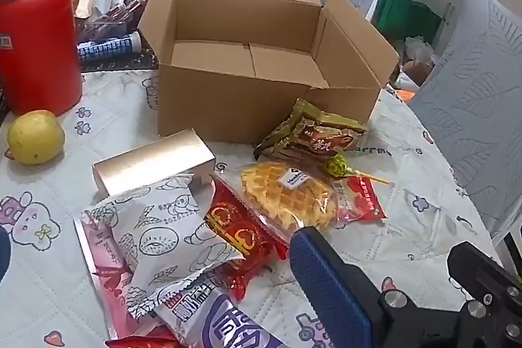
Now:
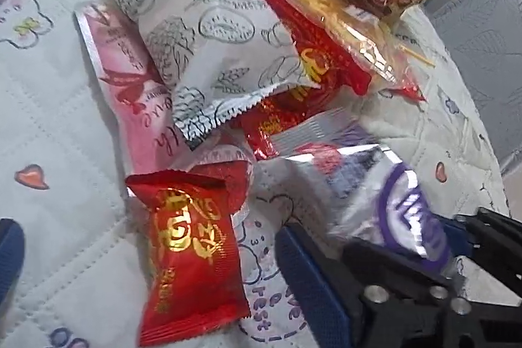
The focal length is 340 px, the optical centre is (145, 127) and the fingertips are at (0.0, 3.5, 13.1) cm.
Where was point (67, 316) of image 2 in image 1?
out of view
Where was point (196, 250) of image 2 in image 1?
out of view
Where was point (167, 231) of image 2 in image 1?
out of view
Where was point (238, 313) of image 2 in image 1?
out of view
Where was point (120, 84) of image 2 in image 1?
[105, 276]
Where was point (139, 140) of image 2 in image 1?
[118, 313]
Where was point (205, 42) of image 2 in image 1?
[142, 256]
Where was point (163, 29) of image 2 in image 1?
[124, 241]
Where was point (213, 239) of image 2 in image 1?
out of view
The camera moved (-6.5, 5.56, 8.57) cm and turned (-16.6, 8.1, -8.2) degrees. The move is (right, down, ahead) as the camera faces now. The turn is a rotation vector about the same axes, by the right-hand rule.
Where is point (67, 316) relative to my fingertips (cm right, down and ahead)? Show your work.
Match in image 1: out of view, so can't triangulate
Depth by eye ≈ 11.3 cm
Right of the camera ≈ -3.0 cm
Down from the camera ≈ 7.2 cm
From the fingertips = (right, down, depth) − fingertips = (-3.0, 7.2, 11.3) − (0.0, 3.5, 13.1) = (-3.0, 3.7, -1.8) cm
Between the fingers? no
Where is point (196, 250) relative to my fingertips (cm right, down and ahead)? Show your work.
Match in image 1: out of view, so can't triangulate
Depth by eye ≈ 11.5 cm
Right of the camera ≈ 1.8 cm
Down from the camera ≈ 4.4 cm
From the fingertips = (right, down, depth) − fingertips = (1.8, 4.4, 11.5) − (0.0, 3.5, 13.1) = (1.8, 0.9, -1.6) cm
Between the fingers? yes
